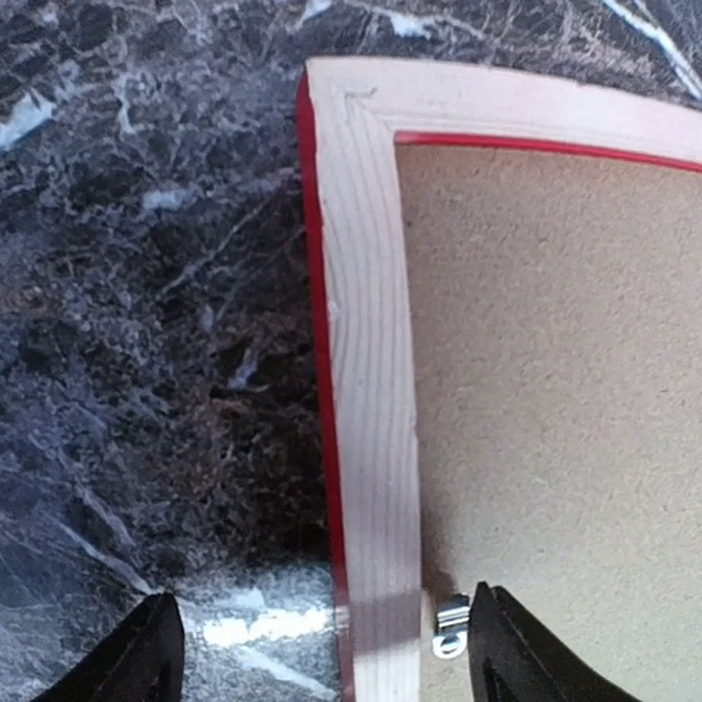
Is the small metal clip inside 6 cm of the manipulator's finger tips? True or false?
True.
How far do the fingertips need to slide left or right to match up with the dark marble?
Looks like 5.2 cm to the left.
Let me know the depth of the dark marble.
It's about 10.1 cm away.
